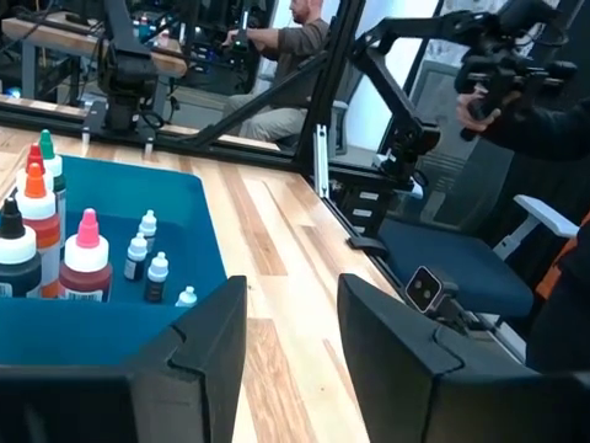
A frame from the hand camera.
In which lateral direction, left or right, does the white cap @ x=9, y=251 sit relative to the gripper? Left
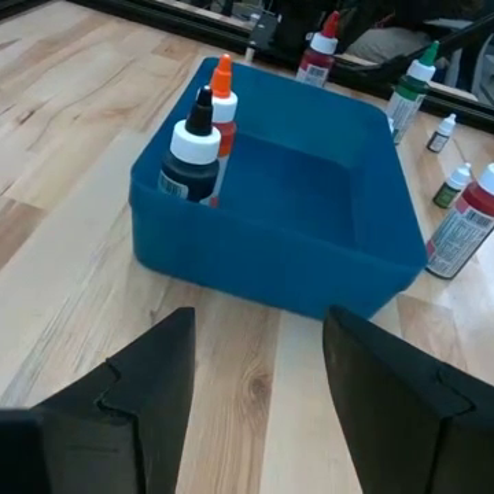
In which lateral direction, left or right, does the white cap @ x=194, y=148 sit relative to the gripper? Left
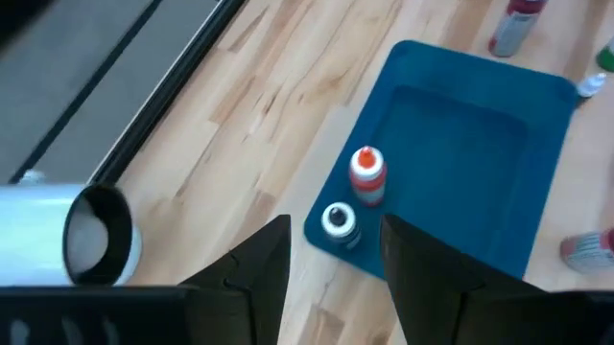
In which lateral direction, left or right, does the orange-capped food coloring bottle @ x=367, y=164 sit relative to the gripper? Right
